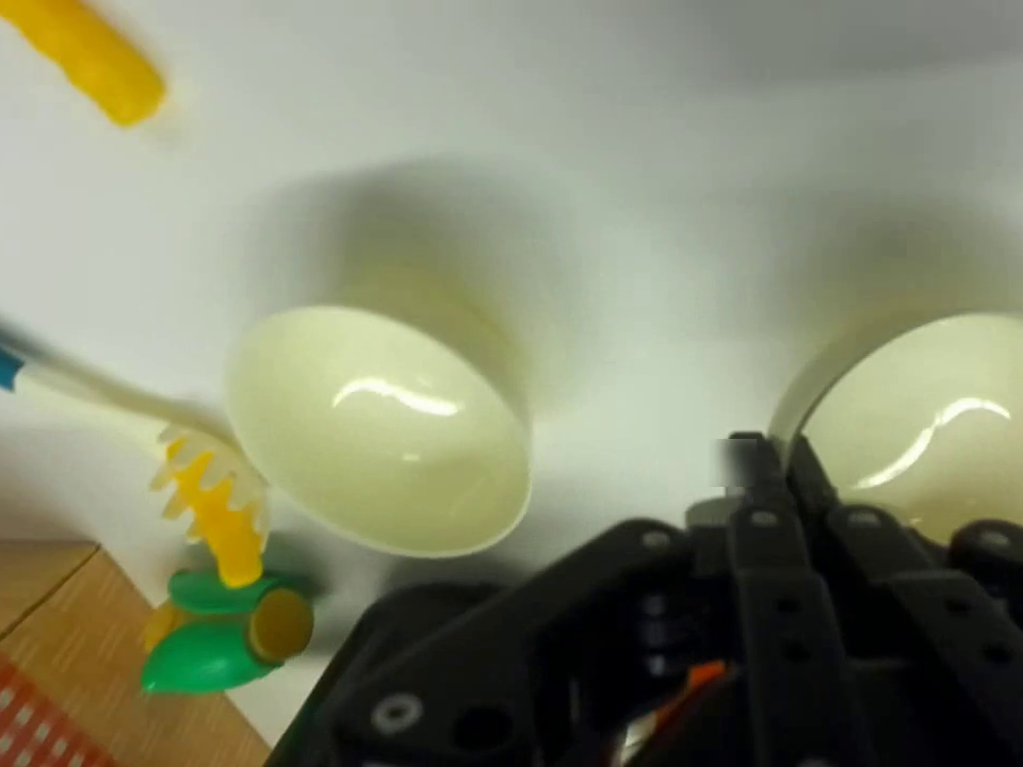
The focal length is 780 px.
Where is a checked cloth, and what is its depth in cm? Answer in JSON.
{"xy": [11, 714], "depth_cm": 29.0}
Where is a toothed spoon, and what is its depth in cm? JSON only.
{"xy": [94, 406], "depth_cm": 26.1}
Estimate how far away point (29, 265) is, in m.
0.235
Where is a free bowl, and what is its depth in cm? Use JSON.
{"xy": [376, 426], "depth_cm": 24.1}
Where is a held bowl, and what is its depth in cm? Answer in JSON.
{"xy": [986, 426], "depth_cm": 18.7}
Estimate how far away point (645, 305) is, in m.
0.200
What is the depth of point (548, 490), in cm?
25.2
